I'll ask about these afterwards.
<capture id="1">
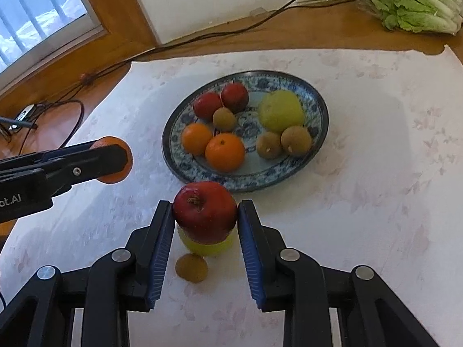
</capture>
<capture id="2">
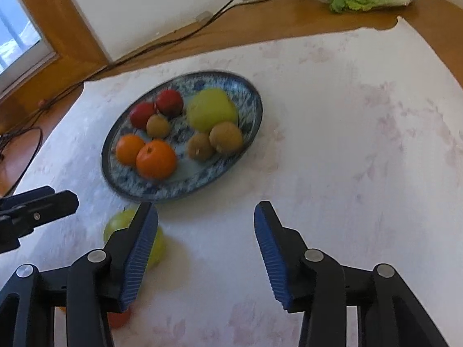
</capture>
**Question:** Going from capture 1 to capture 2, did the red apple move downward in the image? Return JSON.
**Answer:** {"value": "no"}

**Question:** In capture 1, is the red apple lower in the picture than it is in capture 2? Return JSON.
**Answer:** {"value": "yes"}

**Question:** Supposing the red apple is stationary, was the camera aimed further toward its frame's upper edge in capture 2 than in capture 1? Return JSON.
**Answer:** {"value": "no"}

